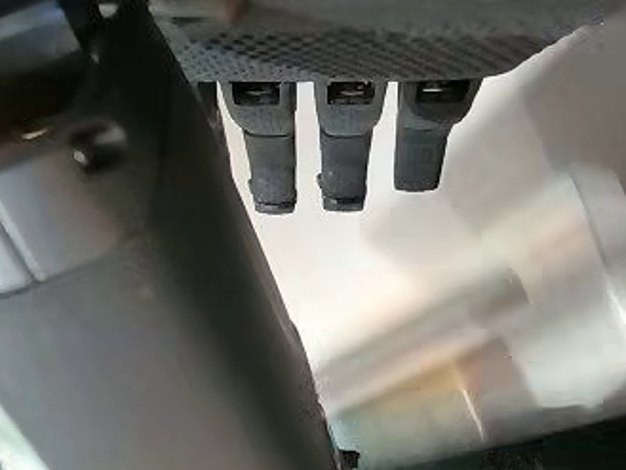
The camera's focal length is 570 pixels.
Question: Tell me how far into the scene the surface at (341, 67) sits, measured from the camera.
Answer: ~9.0cm

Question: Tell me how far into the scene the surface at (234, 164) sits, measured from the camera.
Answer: ~22.2cm

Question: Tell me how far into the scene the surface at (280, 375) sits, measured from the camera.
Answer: ~7.6cm

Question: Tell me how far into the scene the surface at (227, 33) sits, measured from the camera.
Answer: ~7.3cm

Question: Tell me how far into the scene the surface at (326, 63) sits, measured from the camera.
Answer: ~8.7cm

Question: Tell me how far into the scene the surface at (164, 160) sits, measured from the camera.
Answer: ~5.9cm

